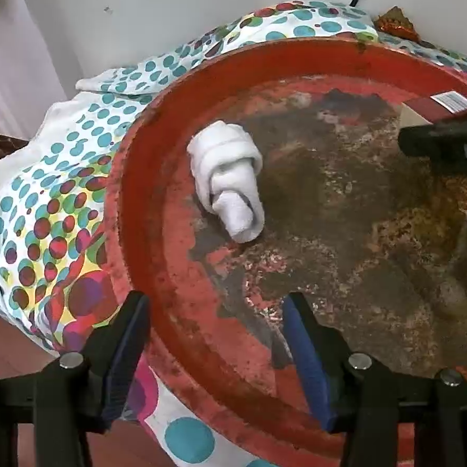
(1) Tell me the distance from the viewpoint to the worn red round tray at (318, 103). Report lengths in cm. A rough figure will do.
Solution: 26
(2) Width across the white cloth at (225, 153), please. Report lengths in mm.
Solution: 33
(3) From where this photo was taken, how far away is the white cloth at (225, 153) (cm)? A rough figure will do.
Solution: 17
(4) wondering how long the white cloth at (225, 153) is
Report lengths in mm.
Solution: 69
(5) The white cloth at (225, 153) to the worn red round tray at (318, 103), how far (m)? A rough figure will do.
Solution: 0.14
